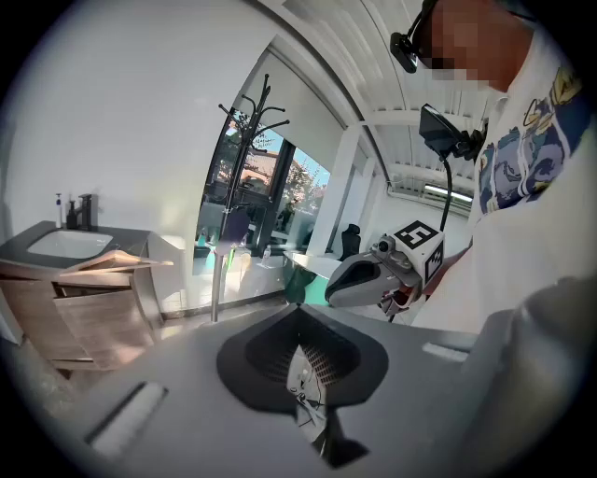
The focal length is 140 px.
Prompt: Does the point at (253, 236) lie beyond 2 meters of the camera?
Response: No.

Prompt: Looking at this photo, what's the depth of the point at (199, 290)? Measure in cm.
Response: About 94.1 centimeters.

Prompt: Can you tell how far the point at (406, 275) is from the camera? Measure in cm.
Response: About 15.9 centimeters.

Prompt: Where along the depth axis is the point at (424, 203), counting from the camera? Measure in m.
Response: About 3.197 meters.

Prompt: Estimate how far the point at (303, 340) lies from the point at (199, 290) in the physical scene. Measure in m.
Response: About 1.216 meters.

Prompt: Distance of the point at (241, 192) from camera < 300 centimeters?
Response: Yes.

